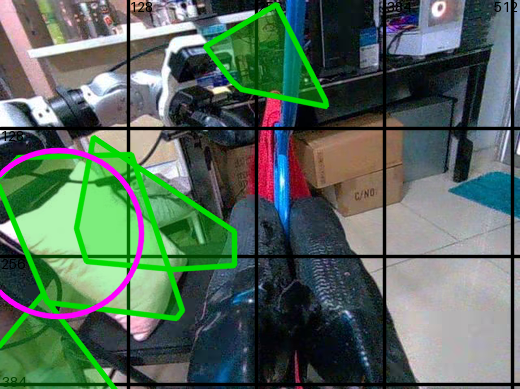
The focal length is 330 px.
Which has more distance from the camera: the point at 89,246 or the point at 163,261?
The point at 163,261 sits farther back.
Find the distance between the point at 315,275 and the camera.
63 millimetres or so.
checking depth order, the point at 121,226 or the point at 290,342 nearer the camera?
That's the point at 290,342.
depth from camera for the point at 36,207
I'd estimate 729 millimetres.
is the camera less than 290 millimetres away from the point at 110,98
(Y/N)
N
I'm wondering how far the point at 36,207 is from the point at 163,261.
They're about 317 millimetres apart.
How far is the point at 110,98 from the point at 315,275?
Estimated: 408 millimetres.
